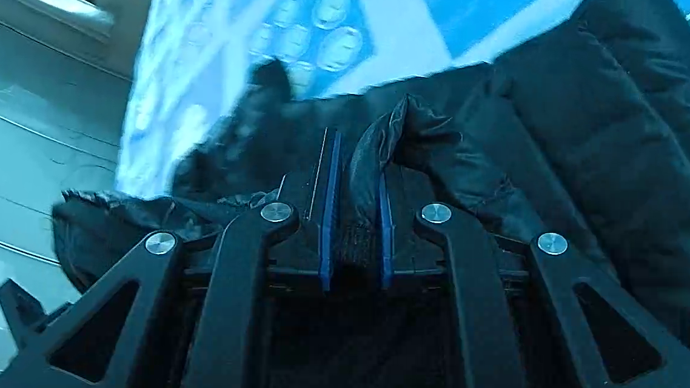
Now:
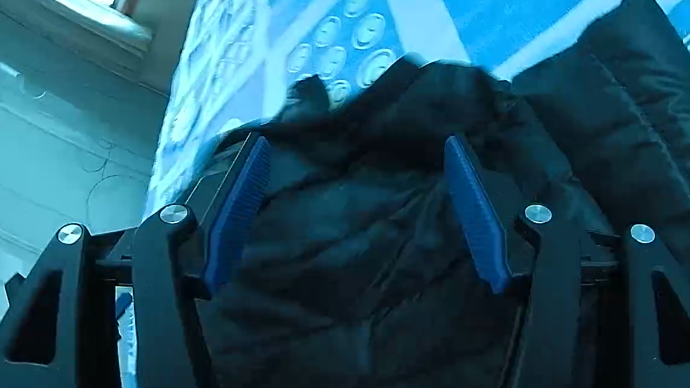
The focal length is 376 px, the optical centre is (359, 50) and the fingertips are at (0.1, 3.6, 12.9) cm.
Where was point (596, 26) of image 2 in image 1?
[592, 2]
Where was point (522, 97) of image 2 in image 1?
[508, 79]
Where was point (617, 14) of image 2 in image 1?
out of view
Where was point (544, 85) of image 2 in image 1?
[534, 66]
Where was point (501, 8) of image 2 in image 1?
out of view
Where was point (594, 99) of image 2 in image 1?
[593, 84]
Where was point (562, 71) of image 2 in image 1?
[555, 51]
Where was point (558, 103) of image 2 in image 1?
[551, 87]
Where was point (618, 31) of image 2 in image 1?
[617, 7]
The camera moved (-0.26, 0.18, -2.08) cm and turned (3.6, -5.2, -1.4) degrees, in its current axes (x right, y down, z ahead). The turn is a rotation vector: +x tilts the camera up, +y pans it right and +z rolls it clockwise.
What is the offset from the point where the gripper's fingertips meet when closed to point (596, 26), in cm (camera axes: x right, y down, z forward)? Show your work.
Match in image 1: (592, 2)
Lens distortion: too large to triangulate
Estimated depth: about 12.6 cm
Right of the camera: about 9.3 cm
Down from the camera: about -0.9 cm
Offset = (right, down, depth) - fingertips = (9.3, -0.9, 12.6) - (0.1, 3.6, 12.9) = (9.2, -4.5, -0.3) cm
Between the fingers? no
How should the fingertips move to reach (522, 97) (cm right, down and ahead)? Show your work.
Match in image 1: (508, 79)
Lens distortion: too large to triangulate
Estimated depth: about 15.0 cm
Right of the camera: about 7.0 cm
Down from the camera: about 2.0 cm
Offset = (right, down, depth) - fingertips = (7.0, 2.0, 15.0) - (0.1, 3.6, 12.9) = (6.9, -1.6, 2.1) cm
Between the fingers? no
